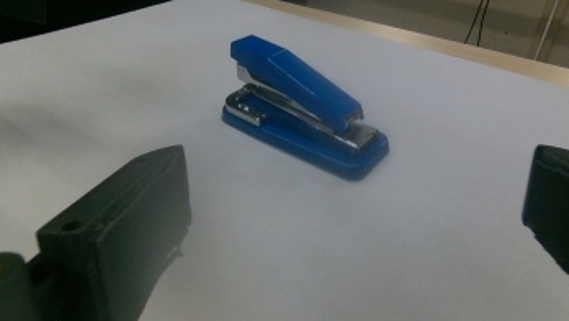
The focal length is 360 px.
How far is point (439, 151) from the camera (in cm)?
25.7
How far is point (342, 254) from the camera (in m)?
0.19
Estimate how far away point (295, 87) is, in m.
0.24
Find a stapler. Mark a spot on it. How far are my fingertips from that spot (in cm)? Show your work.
Where the fingertips would meet: at (351, 154), depth ~ 11.2 cm
Stapler: at (291, 108), depth ~ 25.9 cm
Ahead = object depth - fingertip depth = 25.9 - 11.2 = 14.7 cm
Right of the fingertips ~ -3.2 cm
Down from the fingertips ~ -2.4 cm
Total distance = sqrt(ahead**2 + right**2 + down**2) = sqrt(14.7**2 + (-3.2)**2 + (-2.4)**2) = 15.2 cm
